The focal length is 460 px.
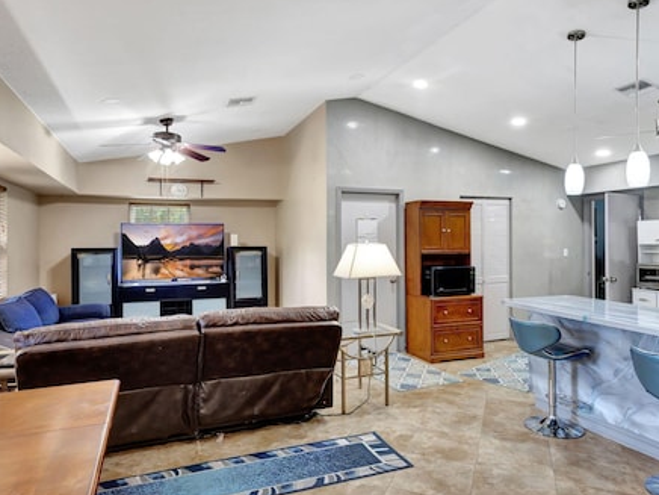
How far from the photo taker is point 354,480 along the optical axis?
275cm

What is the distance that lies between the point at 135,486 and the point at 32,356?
0.97 metres

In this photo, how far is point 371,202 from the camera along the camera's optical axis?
19.3 feet

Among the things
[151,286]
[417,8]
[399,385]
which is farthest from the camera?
[151,286]

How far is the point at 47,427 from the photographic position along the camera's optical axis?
4.25 feet

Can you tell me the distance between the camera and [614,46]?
362 centimetres

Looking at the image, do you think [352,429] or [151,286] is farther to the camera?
[151,286]

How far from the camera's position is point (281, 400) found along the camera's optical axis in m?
3.43

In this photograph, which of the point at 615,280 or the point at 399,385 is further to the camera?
the point at 615,280

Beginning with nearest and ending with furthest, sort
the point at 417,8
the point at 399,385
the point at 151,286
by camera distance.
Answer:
the point at 417,8 < the point at 399,385 < the point at 151,286

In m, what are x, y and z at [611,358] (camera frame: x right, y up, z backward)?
(2.03, -0.79, -3.34)

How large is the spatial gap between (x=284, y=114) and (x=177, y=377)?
12.4ft

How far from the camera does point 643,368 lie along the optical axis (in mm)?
2617

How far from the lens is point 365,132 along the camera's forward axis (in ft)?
18.9

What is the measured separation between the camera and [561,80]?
432 cm

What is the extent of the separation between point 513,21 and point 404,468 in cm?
334

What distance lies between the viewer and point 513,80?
4510 mm

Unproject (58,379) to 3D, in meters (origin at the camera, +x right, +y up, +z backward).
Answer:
(-1.63, -0.79, -2.76)

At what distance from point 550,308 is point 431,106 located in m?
3.02

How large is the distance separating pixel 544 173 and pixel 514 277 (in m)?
1.61

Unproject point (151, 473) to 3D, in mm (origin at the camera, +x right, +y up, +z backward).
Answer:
(-1100, -1393, -2843)

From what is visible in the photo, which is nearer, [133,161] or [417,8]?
[417,8]

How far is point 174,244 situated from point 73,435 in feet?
19.6
